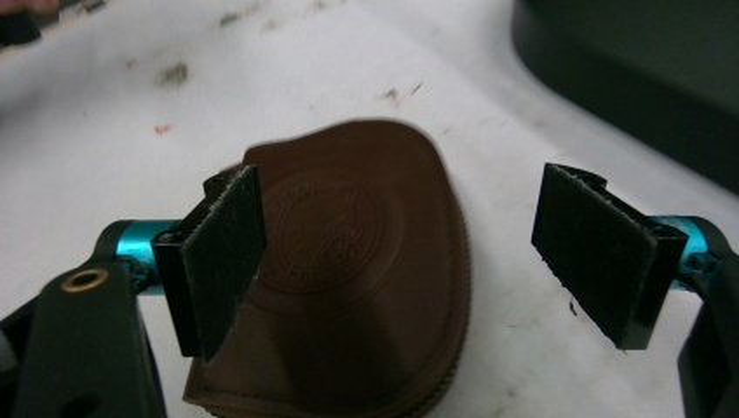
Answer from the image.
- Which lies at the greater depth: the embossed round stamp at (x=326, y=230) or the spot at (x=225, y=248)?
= embossed round stamp at (x=326, y=230)
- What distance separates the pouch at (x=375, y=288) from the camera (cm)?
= 11
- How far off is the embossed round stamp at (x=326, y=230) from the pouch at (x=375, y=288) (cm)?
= 3
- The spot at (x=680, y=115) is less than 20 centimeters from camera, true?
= yes
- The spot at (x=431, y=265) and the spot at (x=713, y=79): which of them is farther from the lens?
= spot at (x=713, y=79)
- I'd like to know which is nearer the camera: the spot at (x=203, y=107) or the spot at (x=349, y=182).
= spot at (x=349, y=182)
